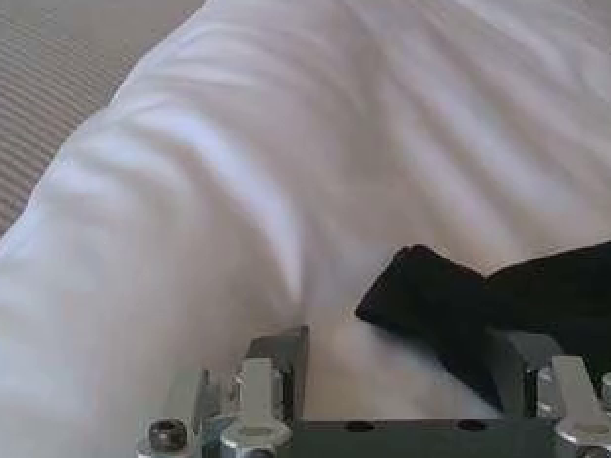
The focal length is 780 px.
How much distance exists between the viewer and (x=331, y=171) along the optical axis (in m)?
0.288

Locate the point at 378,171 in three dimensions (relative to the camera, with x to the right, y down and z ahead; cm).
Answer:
(2.9, -2.3, 30.8)

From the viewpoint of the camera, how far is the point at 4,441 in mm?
158

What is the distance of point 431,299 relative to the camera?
0.786 feet

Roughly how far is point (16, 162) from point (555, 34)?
1.408ft

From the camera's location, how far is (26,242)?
0.773 feet

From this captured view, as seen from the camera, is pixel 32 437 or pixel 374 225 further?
pixel 374 225

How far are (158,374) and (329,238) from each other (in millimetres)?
89

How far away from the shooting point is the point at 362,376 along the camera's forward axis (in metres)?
0.209

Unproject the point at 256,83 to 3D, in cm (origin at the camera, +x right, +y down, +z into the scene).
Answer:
(-2.0, -6.1, 32.5)

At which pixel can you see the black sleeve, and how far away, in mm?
[444,293], 244 mm

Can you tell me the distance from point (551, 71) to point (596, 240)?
0.255 metres

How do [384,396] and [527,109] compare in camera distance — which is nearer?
[384,396]

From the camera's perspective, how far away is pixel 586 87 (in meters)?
0.560

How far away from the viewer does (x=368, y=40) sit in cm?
42.8

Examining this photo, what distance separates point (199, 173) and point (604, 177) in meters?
0.239

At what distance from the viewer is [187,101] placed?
1.008ft

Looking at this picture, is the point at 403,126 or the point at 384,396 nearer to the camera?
the point at 384,396
